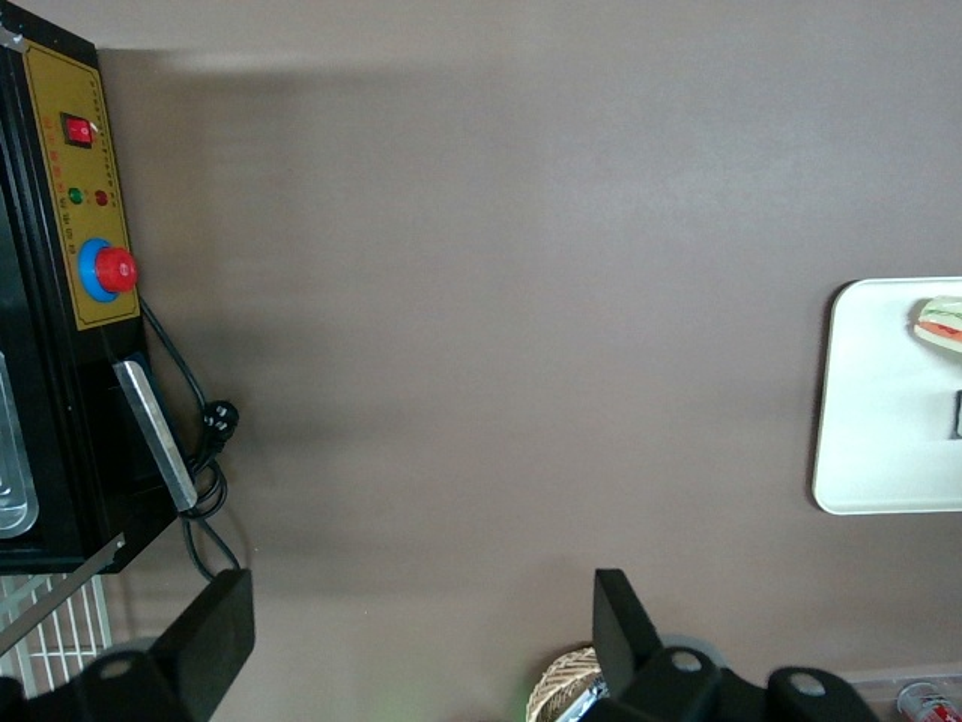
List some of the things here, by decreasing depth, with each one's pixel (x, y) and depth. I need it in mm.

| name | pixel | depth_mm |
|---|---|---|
| white wire rack | [77, 630] | 650 |
| wicker basket | [576, 673] | 647 |
| white tray | [887, 441] | 613 |
| black power cord | [220, 420] | 575 |

